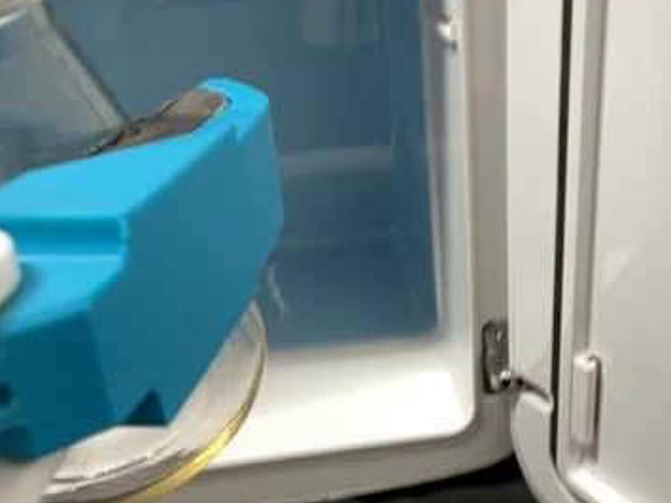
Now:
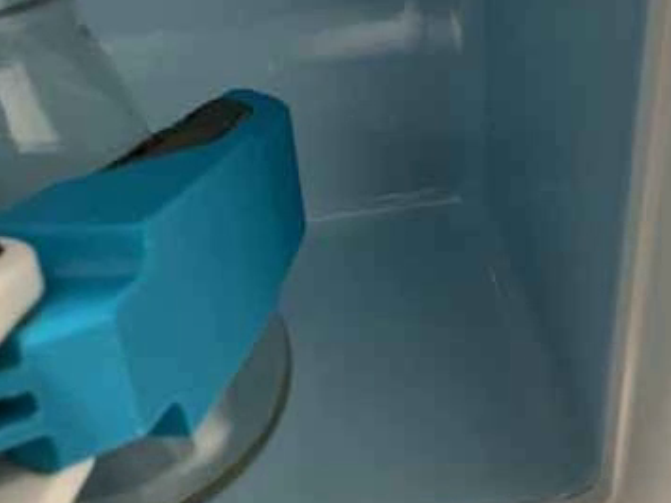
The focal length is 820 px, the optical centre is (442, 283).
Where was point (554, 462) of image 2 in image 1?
[421, 323]
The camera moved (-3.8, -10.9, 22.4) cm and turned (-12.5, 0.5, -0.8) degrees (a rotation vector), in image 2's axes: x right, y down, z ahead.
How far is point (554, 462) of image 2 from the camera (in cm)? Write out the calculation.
Match in image 1: (421, 323)
Lens distortion: small
Without the rotation = (421, 323) rotated by (12.5, -0.5, 0.8) degrees = (414, 142)
Parallax in y = 142 − 462 = -320 px
Pixels from centre = 142 − 283 = -141 px
Depth = (focal length × move down − pixels from centre × move ahead) / parallax = (820 × (-10.9) − (-141) × 22.4) / (-320) = (-8938 − (-3158.4)) / (-320) = -5779.6 / (-320) = 18.1 cm
